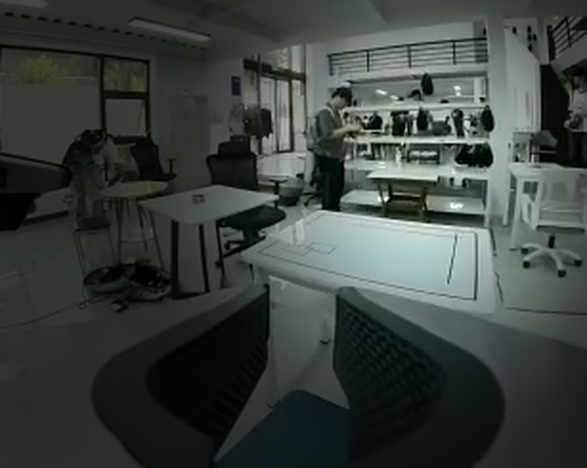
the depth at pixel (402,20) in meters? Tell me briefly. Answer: That's 2.96 m.
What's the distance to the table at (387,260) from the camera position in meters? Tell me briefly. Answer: Depth: 0.94 m.
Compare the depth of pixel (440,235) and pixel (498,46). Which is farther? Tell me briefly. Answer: Pixel (498,46) sits farther back.
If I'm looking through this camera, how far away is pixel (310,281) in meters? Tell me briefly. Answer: Maybe 0.89 m.
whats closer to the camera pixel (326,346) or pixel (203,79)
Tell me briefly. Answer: Going with pixel (326,346).
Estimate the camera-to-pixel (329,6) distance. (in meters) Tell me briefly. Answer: Pixel (329,6) sits about 2.90 m away.
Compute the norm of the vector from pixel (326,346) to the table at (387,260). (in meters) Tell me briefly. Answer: approx 0.92 m
